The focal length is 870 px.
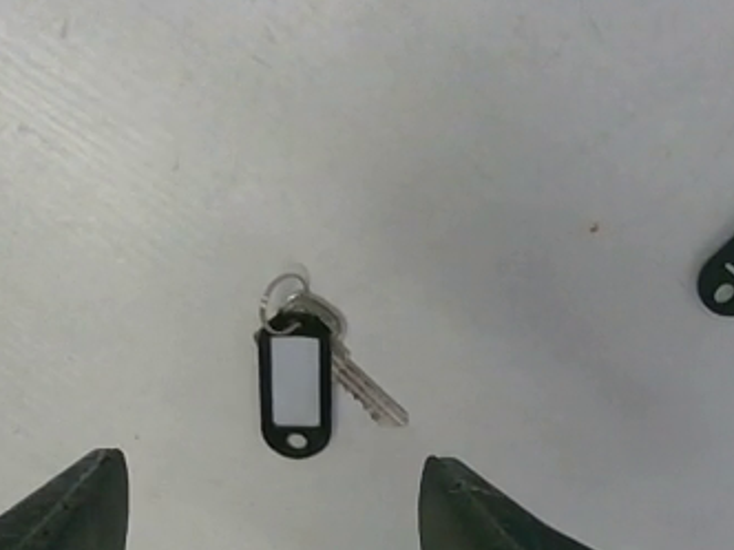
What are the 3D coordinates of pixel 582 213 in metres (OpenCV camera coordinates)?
(0.058, -0.016, 0.246)

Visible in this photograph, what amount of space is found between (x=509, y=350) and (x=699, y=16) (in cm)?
9.9

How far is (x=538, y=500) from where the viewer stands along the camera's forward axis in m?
0.273

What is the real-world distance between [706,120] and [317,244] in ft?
0.351

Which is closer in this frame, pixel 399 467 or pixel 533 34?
pixel 533 34

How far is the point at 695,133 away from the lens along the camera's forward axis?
24.0 cm

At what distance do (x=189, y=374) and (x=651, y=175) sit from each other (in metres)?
0.142

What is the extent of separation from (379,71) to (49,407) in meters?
0.142

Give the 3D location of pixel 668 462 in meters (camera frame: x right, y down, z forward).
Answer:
(0.091, 0.058, 0.269)

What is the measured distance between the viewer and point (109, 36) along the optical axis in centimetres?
23.1

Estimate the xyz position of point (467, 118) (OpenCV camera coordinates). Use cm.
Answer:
(2.6, -4.1, 23.8)

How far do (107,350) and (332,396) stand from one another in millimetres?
70

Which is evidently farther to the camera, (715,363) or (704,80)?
(715,363)

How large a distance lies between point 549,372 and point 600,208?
0.049 meters

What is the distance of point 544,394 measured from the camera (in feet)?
0.859

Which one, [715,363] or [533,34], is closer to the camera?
[533,34]

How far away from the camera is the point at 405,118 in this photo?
0.238m

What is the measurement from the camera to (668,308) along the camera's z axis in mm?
254

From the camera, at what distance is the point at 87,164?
9.49 inches

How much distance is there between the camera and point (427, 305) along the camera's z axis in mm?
254

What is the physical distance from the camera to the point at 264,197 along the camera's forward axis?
0.801ft
